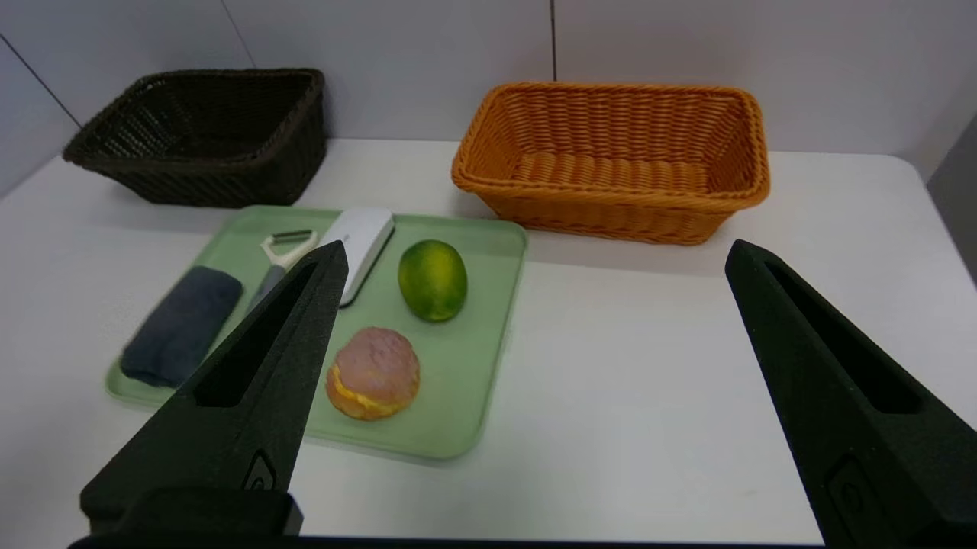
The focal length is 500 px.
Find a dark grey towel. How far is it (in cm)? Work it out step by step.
Location: (164, 353)
Edge pixels: (143, 381), (223, 273)
Size in pixels = √((223 − 143)² + (381 − 273)²) = 134 px
True size ≈ 12.2 cm
Depth = focal length × true size ÷ size in pixels = 500 × 12.2 ÷ 134 = 45.5 cm
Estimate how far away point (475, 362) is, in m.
0.439
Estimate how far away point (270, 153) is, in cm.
54.1
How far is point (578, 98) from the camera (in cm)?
56.0
